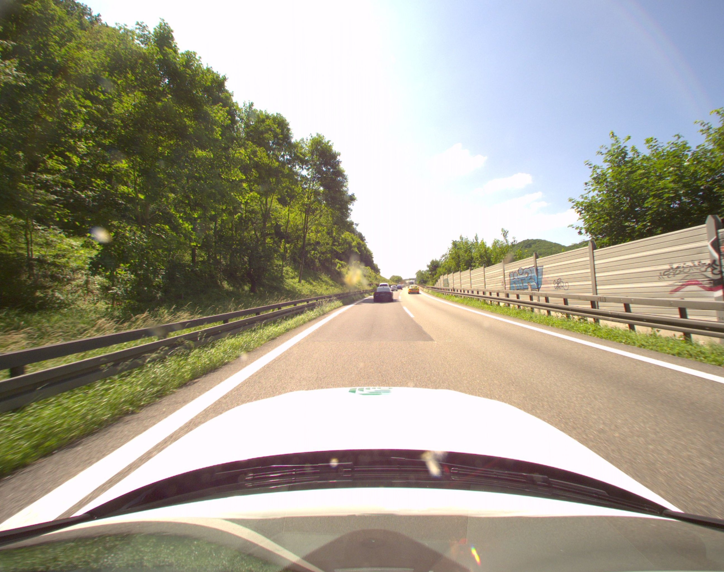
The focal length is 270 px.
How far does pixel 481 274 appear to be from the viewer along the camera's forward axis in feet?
78.2

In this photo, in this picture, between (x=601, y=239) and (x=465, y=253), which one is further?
(x=465, y=253)

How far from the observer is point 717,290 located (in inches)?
274

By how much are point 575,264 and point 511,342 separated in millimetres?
7584

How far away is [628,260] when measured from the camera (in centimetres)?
949

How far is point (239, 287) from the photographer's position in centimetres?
2512

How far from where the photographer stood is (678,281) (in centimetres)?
790

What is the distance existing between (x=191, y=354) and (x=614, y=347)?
9.43 m

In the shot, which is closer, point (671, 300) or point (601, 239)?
point (671, 300)

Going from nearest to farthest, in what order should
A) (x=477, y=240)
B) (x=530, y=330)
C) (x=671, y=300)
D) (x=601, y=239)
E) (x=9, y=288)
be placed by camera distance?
(x=671, y=300) → (x=530, y=330) → (x=9, y=288) → (x=601, y=239) → (x=477, y=240)

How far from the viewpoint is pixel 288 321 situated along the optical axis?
10057mm

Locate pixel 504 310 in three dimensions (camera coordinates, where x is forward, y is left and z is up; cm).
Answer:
(1446, -736, -135)

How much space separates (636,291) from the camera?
364 inches

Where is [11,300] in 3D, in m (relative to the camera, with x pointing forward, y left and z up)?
(10.00, 13.12, -0.57)

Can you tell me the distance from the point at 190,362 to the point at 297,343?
2770 mm

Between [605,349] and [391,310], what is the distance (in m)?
10.7

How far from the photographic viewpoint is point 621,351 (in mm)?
6276

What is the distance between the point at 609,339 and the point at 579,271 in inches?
210

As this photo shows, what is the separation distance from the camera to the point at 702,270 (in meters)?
7.31

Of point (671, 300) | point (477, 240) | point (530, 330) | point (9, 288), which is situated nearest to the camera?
point (671, 300)

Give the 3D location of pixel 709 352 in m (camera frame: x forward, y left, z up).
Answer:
(5.56, -7.03, -1.38)

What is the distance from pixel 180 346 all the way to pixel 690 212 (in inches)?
639

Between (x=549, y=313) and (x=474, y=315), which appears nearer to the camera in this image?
(x=549, y=313)
